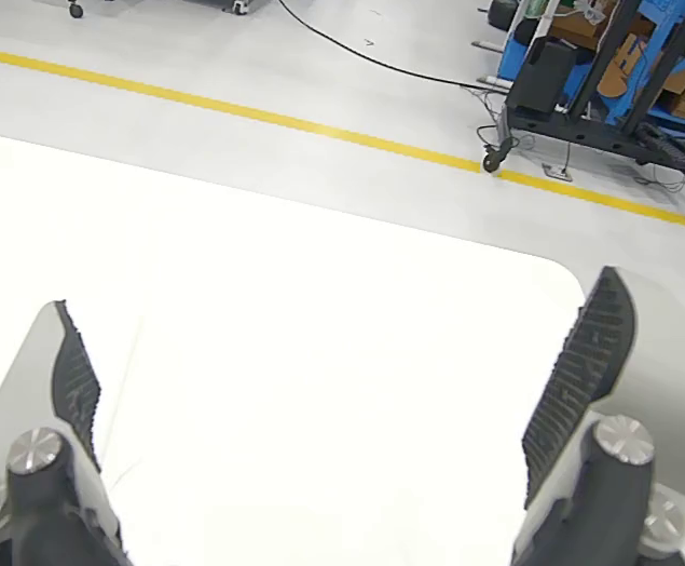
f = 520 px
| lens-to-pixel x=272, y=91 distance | 2.41 m |
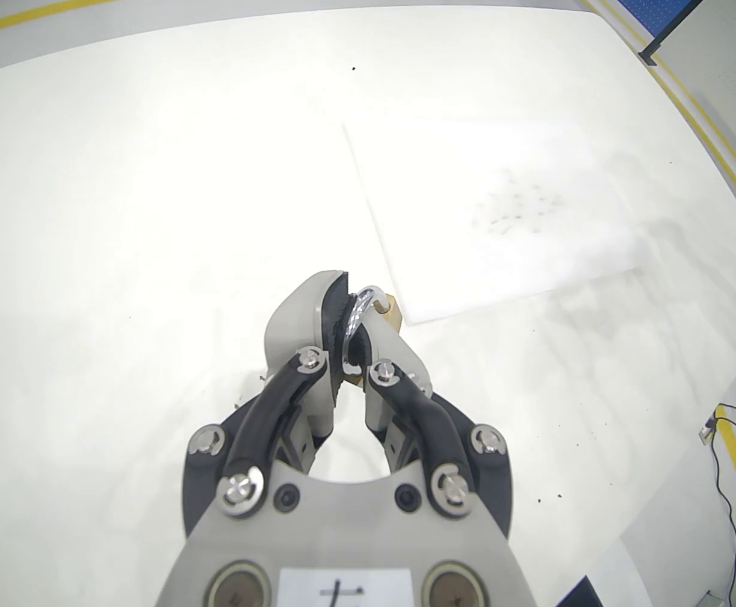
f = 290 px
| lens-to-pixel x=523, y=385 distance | 0.24 m |
